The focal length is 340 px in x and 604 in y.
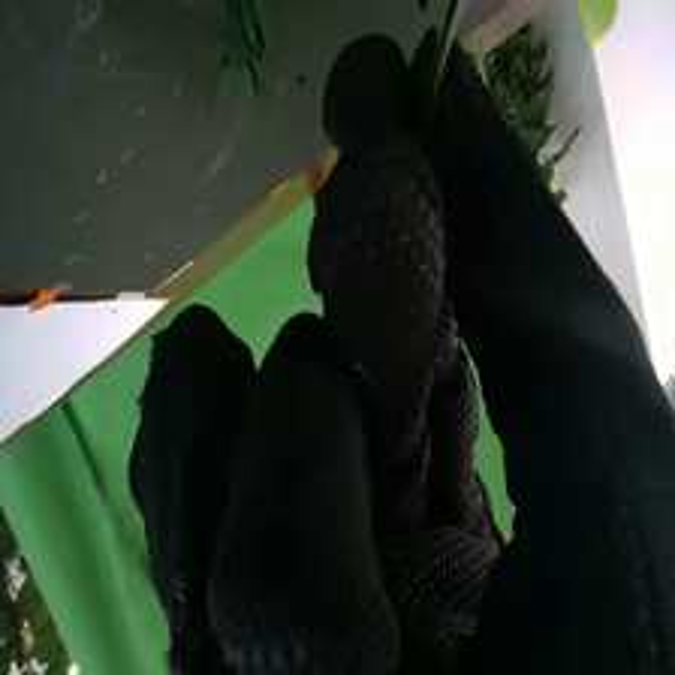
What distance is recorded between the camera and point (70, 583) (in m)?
1.156

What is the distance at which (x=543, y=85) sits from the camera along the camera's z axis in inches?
114.15

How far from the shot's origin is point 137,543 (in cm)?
121.4

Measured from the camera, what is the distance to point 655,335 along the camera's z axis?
2.384 m

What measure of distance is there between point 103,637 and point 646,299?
330.0cm

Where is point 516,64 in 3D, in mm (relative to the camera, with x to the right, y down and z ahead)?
(1474, -1274, 2829)

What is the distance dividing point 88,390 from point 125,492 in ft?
0.775

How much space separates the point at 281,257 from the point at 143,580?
32.43 inches

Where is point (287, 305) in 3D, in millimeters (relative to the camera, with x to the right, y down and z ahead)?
(-191, -59, 1230)

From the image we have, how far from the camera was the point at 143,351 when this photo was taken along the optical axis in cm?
120.9

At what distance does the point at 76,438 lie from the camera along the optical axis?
3.835ft

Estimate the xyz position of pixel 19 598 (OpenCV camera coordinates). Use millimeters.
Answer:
(-2071, 955, 2185)

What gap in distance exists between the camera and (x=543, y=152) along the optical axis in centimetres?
289.9

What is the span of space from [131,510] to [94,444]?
0.588ft

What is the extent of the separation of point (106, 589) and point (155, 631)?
7.27 inches

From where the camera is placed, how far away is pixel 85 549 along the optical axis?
1171 millimetres

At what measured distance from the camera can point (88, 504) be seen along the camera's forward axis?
117.6cm
